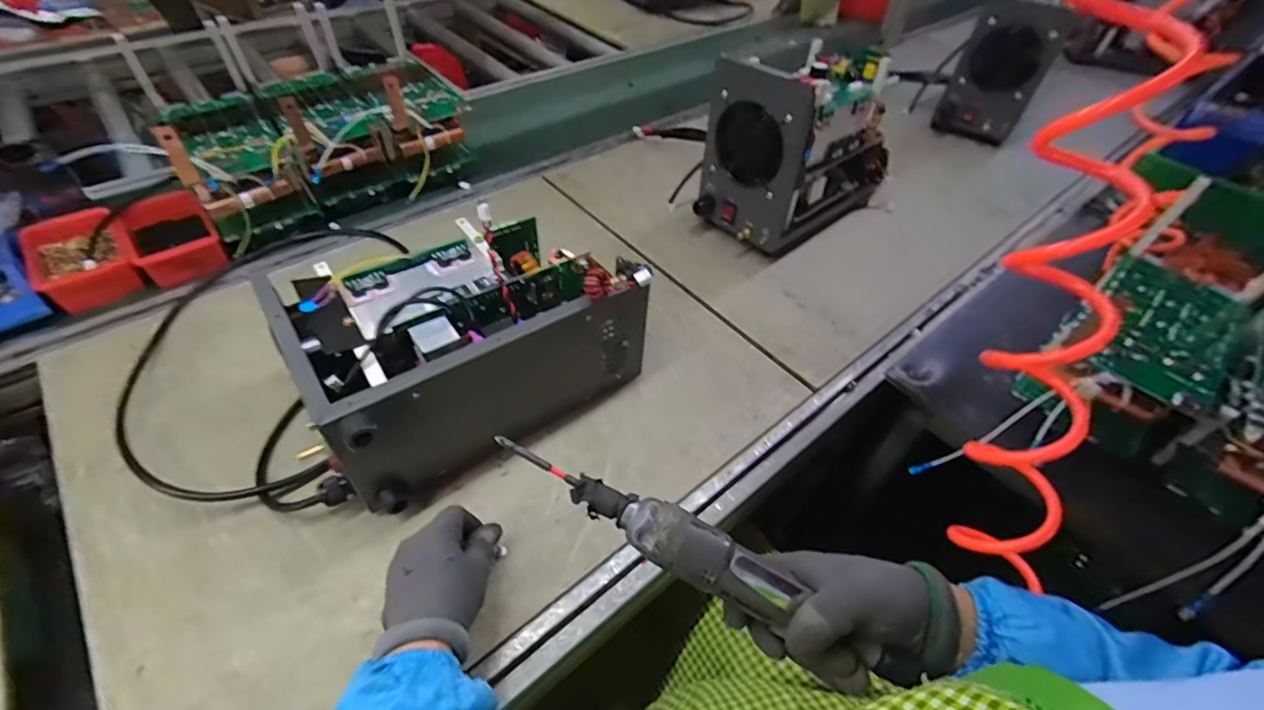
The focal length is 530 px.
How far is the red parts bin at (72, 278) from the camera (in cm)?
70.1
